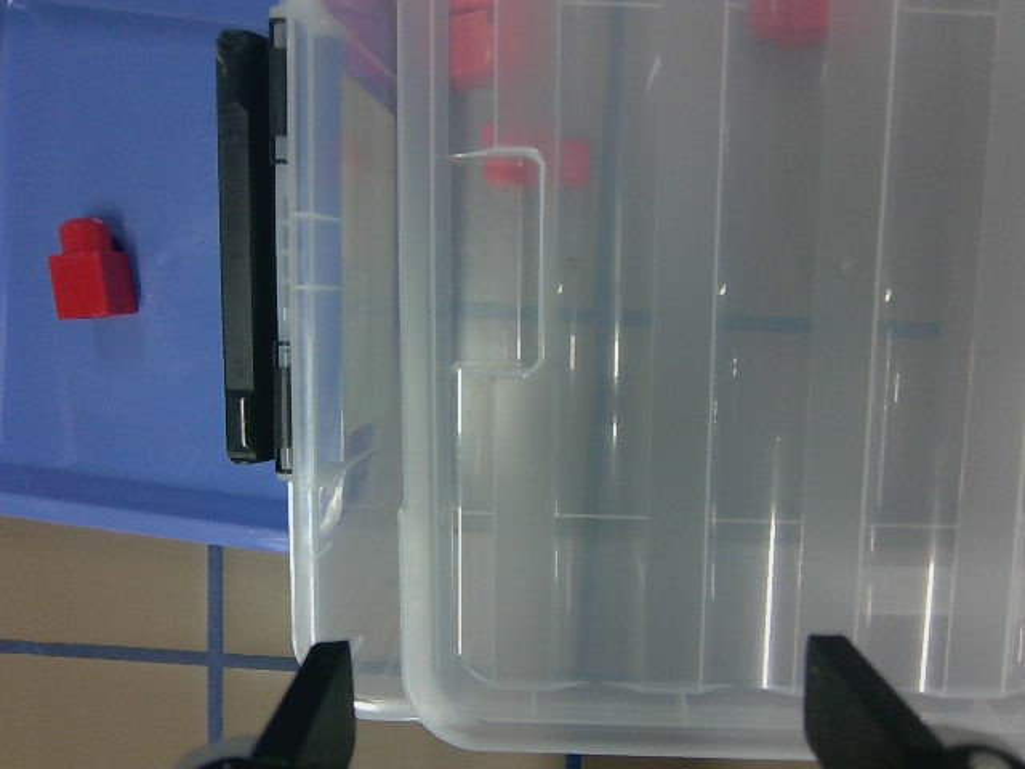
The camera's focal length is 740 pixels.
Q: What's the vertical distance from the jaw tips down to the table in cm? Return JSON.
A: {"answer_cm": 29.5}
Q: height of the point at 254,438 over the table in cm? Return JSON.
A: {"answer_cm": 14.5}
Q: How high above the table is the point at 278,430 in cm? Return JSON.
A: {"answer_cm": 15.5}
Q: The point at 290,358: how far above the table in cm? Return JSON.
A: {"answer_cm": 15.7}
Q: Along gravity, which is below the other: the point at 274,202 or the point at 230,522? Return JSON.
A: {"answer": "point at 230,522"}
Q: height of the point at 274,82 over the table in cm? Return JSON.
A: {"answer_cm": 15.1}
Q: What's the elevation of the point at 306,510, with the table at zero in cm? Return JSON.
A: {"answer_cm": 16.3}
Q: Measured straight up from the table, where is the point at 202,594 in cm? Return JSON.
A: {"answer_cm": 0.0}
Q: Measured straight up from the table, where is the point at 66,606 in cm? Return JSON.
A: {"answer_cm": 0.0}
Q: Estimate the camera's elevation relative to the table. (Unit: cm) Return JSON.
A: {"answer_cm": 44.4}
